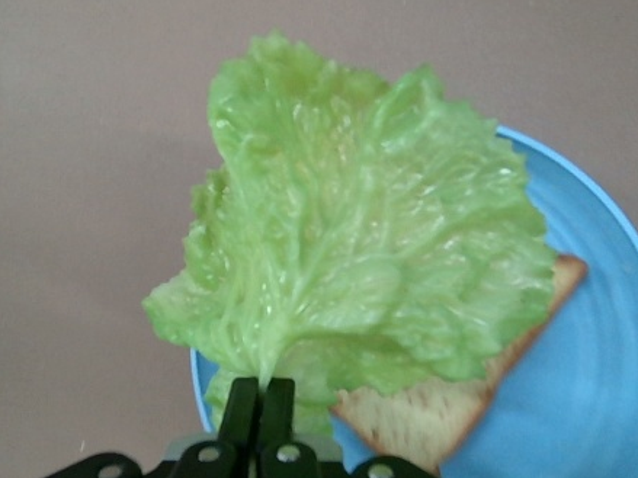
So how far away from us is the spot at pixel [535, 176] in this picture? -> About 23.8 centimetres
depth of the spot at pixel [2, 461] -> About 31.3 centimetres
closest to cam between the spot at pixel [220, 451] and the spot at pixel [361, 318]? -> The spot at pixel [220, 451]
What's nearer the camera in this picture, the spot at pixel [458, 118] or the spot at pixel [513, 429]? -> The spot at pixel [458, 118]
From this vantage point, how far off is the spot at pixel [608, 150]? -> About 25.0 centimetres
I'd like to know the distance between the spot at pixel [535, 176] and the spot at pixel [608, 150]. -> About 4.1 centimetres
